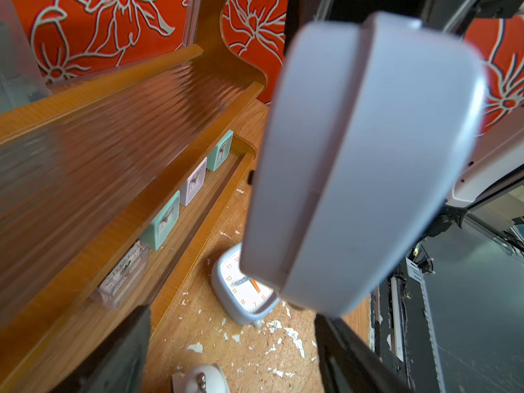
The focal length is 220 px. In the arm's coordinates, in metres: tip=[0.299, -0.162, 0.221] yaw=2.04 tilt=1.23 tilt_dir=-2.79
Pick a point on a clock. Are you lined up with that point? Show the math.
Clock: at (249, 299)
Going straight down, the gripper lands at: (171, 370)
Gap right in the picture ≈ 0.085 m
Gap up in the picture ≈ 0.069 m
Picture right, in the arm's axes = (cos(yaw), sin(yaw)) = (cos(2.04), sin(2.04)) = (-0.452, 0.892)
Picture up, in the arm's axes = (-sin(yaw), cos(yaw)) = (-0.892, -0.452)
Move = gap right × picture right + gap up × picture up = 0.085 × (-0.452, 0.892) + 0.069 × (-0.892, -0.452) = (-0.100, 0.045) m
Target = tip + move = (0.299, -0.162) + (-0.100, 0.045) = (0.199, -0.117) m
Distance to move = √((-0.100)² + 0.045²) = 0.110 m
Lined up (within 0.02 m)? 0.110 ≥ 0.02, so no
